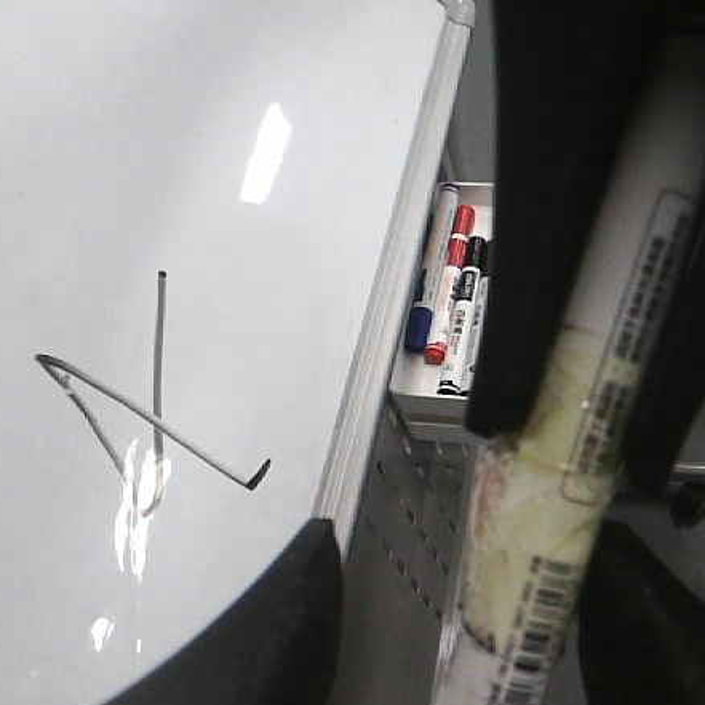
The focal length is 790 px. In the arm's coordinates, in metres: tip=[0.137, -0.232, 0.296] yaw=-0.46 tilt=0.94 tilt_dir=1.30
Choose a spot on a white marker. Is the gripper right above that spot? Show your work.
White marker: at (590, 464)
Where the gripper would land: (460, 575)
Offset right in the image ~ 0.021 m
Offset up in the image ~ 0.008 m
Image right, in the arm's axes = (cos(yaw), sin(yaw)) = (cos(-0.46), sin(-0.46)) = (0.896, -0.444)
Image up, in the arm's axes = (-sin(yaw), cos(yaw)) = (0.444, 0.896)
Move = offset right * image right + offset up * image up = 0.021 * (0.896, -0.444) + 0.008 * (0.444, 0.896) = (0.022, -0.002) m
Target = tip + move = (0.137, -0.232) + (0.022, -0.002) = (0.159, -0.234) m
Distance to move = sqrt(0.022**2 + (-0.002)**2) = 0.022 m
Lined up (within 0.02 m)? 0.022 >= 0.02, so no
